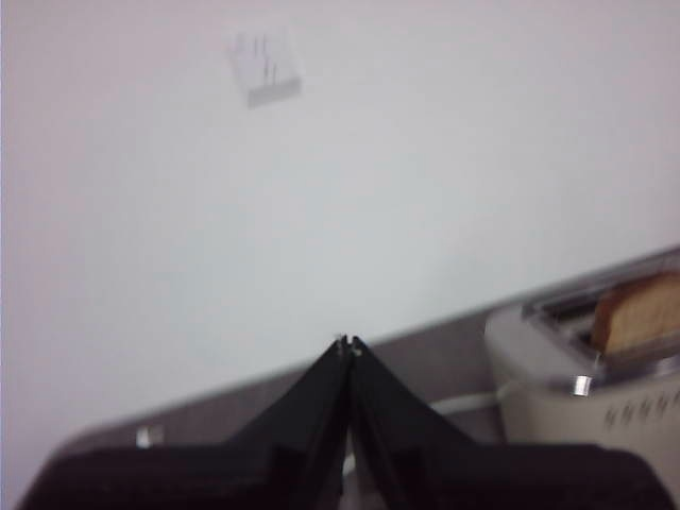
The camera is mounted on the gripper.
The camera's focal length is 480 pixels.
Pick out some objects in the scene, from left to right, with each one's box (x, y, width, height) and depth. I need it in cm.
white wall switch: [231, 30, 71, 77], 71.1 cm
white toaster: [486, 251, 194, 256], 38.2 cm
bread slice: [591, 272, 89, 82], 39.1 cm

